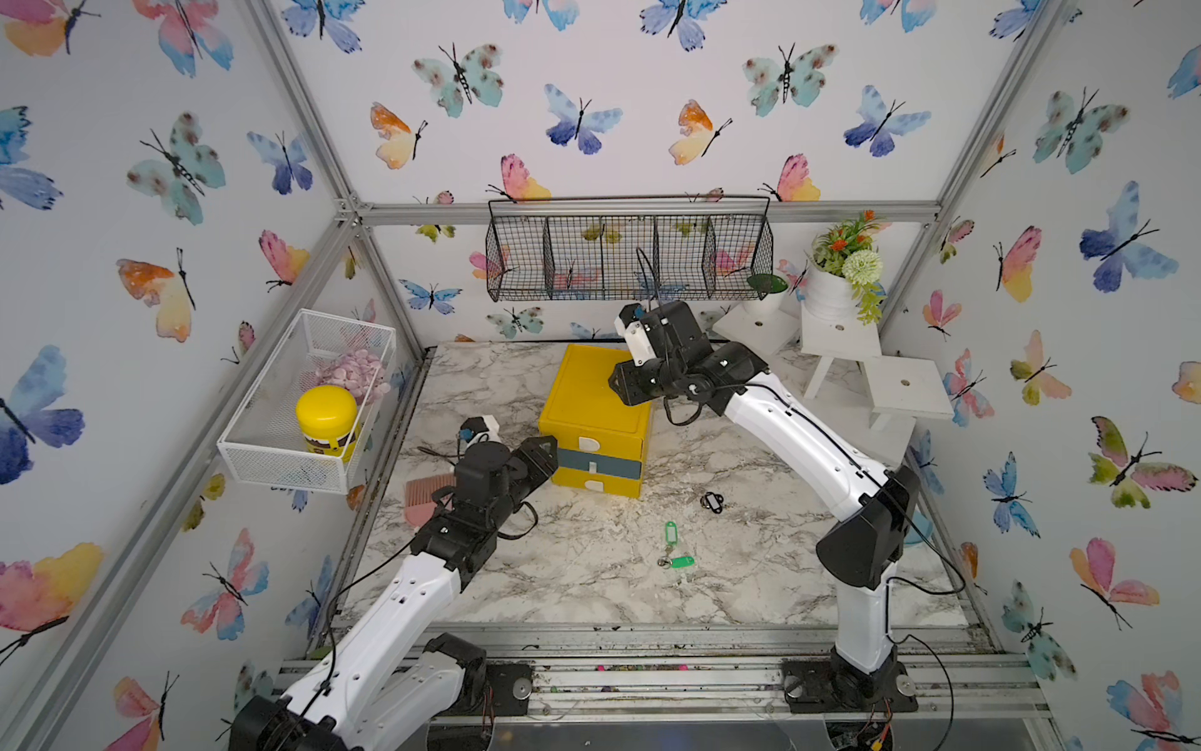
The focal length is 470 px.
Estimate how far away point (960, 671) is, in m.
0.788
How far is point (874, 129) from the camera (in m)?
0.864
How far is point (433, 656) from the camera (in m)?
0.641
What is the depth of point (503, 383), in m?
1.171
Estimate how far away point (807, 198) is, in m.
0.969
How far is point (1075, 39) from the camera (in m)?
0.720
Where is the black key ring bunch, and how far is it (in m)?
(712, 500), 0.963 m
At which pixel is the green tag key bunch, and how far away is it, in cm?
(667, 562), 88.4 cm
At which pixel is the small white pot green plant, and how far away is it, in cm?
(767, 289), 103.8 cm
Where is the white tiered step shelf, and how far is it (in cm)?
(876, 401), 92.9 cm
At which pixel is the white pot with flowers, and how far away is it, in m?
(845, 279), 0.863 m
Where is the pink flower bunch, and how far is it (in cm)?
(358, 372), 70.1 cm
